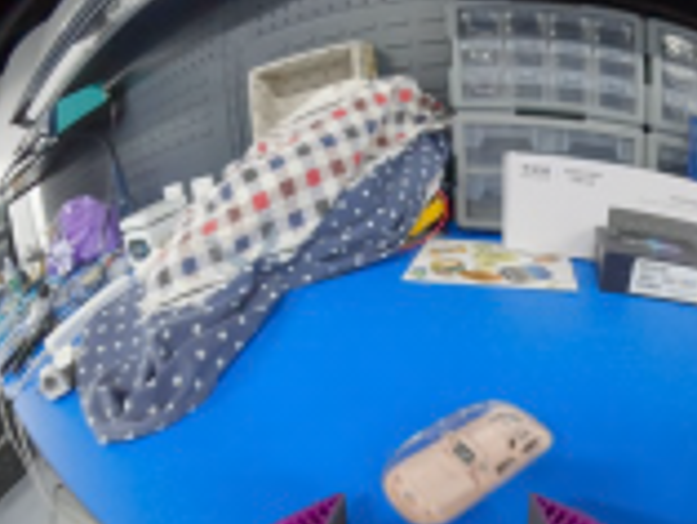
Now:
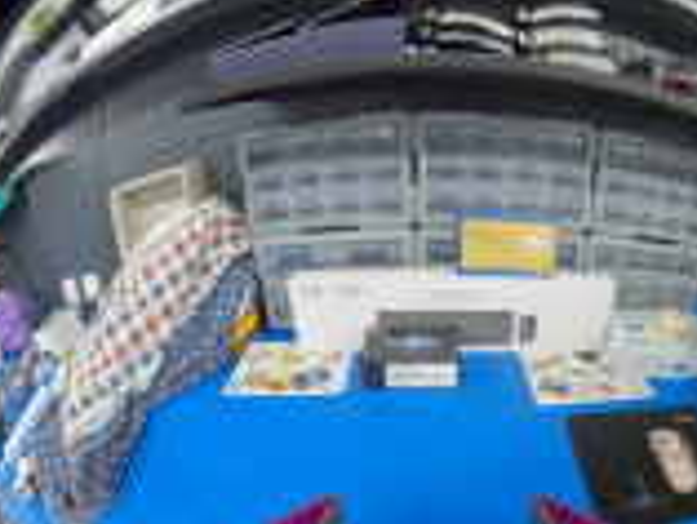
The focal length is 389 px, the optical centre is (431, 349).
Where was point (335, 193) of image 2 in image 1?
[561, 77]
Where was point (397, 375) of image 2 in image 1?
[644, 276]
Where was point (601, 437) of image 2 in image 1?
out of view
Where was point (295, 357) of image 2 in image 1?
[495, 254]
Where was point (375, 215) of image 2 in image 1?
[603, 108]
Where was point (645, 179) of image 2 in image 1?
out of view
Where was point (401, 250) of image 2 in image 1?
[631, 150]
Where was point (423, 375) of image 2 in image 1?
[673, 281]
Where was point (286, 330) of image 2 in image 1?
[477, 230]
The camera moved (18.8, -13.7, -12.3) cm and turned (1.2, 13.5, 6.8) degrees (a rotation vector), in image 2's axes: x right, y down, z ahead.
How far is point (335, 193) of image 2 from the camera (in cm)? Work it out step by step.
Match in image 1: (561, 77)
Lens distortion: too large to triangulate
Depth by eye ≈ 58.1 cm
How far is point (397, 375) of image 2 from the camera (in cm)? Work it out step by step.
Match in image 1: (644, 276)
Lens distortion: too large to triangulate
Depth by eye ≈ 57.4 cm
